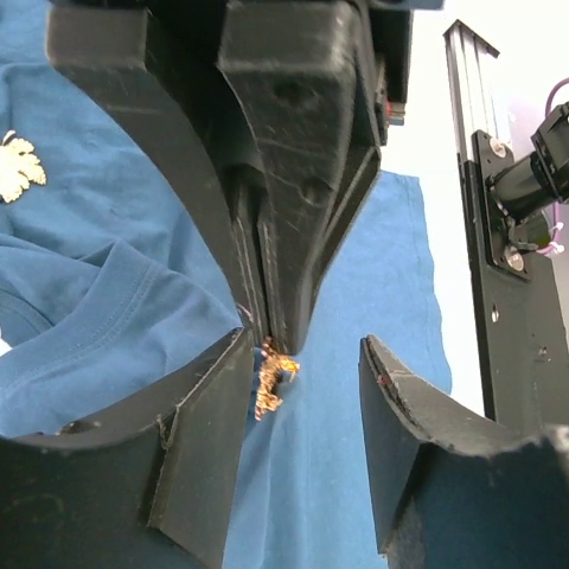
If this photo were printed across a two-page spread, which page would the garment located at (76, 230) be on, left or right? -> left
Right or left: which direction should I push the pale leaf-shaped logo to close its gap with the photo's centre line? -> right
